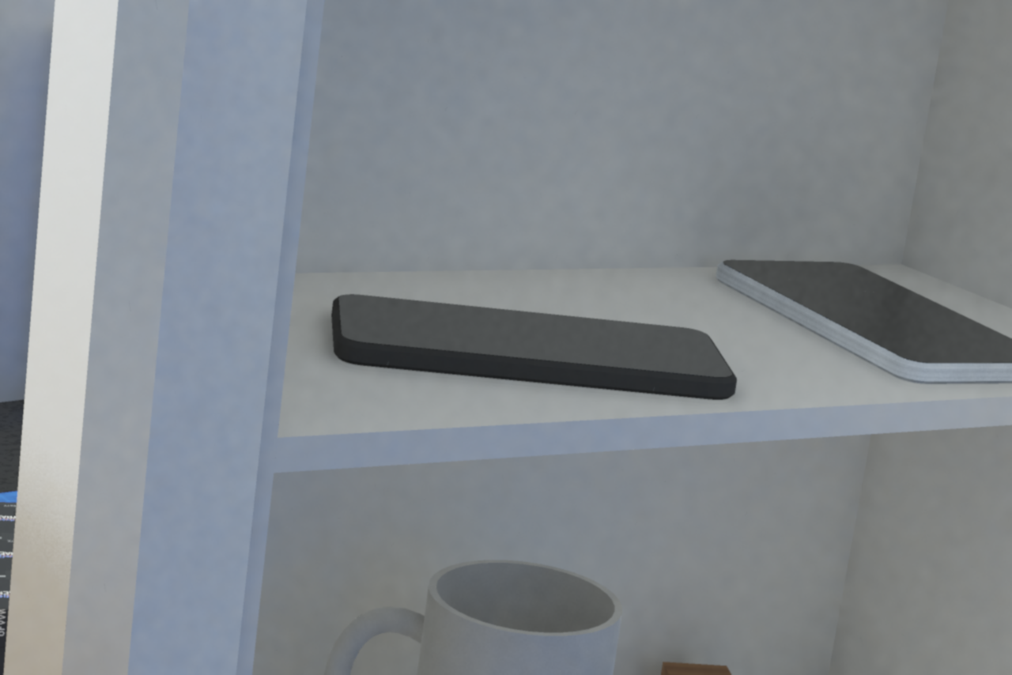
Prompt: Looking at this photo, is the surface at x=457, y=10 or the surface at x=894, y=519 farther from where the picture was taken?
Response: the surface at x=894, y=519

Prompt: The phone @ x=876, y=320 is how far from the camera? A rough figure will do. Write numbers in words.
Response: ninety-one centimetres

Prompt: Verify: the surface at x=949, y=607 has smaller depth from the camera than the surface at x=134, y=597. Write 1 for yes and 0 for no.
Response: 0

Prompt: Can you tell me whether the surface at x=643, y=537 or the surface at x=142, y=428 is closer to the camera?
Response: the surface at x=142, y=428

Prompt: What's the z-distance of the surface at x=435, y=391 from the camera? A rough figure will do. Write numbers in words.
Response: seventy-six centimetres

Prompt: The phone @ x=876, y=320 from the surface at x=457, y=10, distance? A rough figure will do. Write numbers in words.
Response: twenty-one centimetres

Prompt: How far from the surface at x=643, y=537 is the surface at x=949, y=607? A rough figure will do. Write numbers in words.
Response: fourteen centimetres

